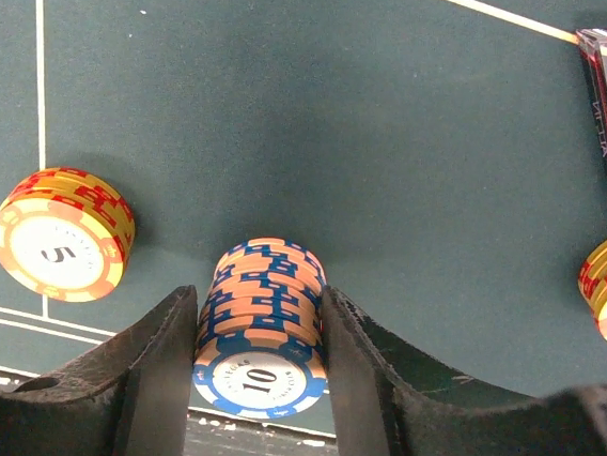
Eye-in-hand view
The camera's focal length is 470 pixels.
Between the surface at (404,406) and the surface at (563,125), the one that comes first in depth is the surface at (404,406).
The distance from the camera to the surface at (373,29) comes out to 119 mm.
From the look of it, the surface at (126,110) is 129 mm from the camera.
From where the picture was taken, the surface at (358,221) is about 154 mm away.
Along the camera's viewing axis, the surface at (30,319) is 179 mm out.
